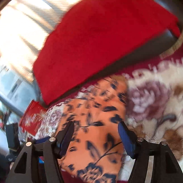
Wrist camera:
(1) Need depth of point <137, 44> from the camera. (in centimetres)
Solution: Roughly 28.0 cm
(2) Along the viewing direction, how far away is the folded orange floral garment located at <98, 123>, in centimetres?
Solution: Roughly 16.7 cm
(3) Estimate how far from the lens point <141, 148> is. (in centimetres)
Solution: Roughly 5.8 cm
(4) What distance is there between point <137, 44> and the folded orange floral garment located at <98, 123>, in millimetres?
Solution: Roughly 333 mm
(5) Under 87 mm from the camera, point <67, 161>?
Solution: No
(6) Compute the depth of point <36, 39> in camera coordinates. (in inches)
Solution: Roughly 28.1 in
